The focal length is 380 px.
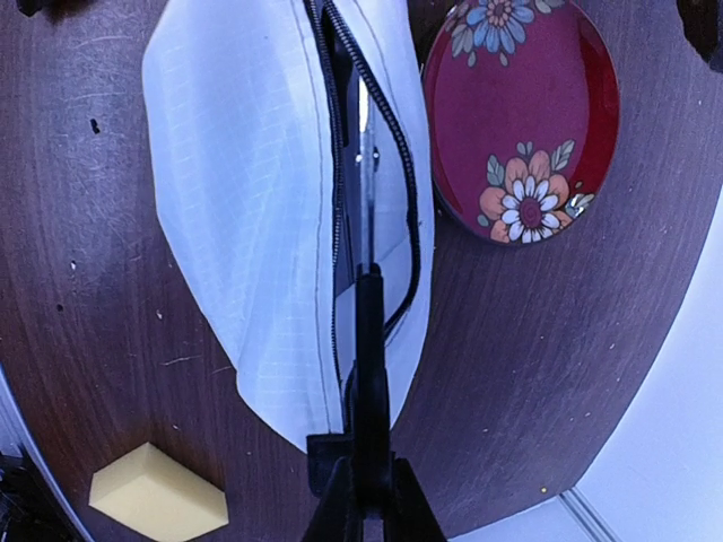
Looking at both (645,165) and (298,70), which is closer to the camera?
(298,70)

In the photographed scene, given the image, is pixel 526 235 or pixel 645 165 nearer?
pixel 526 235

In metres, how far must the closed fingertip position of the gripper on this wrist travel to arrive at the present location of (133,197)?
0.159

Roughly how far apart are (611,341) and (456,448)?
0.202 m

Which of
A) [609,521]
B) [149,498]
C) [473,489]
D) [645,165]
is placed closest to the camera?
[149,498]

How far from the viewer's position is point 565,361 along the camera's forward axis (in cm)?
33.0

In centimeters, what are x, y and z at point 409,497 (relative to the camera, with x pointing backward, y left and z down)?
(-7.0, -0.9, 4.8)

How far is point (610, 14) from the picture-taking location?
0.195 meters

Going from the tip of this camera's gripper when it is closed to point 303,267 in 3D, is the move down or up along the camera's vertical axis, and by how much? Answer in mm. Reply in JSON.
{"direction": "up", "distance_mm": 55}

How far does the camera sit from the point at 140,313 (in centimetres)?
18.3

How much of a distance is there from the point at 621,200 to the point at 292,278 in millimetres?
299

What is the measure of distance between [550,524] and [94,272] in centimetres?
72.8

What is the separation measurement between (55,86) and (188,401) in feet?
0.639

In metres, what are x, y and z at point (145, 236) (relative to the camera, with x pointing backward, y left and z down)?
(-0.169, 0.110, -0.016)

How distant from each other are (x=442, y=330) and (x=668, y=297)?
1.107 feet

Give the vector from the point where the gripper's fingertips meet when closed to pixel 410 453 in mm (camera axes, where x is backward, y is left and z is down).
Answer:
(-215, -36, 107)

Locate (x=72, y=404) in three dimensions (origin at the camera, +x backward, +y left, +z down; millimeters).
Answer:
(-188, 192, 89)

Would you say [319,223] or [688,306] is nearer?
[319,223]

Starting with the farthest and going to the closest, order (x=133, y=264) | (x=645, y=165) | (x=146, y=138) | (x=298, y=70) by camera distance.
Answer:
(x=645, y=165), (x=133, y=264), (x=146, y=138), (x=298, y=70)

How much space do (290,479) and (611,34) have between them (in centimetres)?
42.2

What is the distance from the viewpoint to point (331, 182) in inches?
3.16

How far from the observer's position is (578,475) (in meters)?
0.512

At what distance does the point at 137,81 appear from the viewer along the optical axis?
0.138 m

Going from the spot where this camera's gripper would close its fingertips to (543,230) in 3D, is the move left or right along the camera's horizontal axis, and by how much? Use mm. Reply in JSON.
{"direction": "right", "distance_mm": 111}

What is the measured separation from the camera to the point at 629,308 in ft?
1.112

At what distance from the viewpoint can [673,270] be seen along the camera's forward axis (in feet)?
1.148

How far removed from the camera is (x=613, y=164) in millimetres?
249
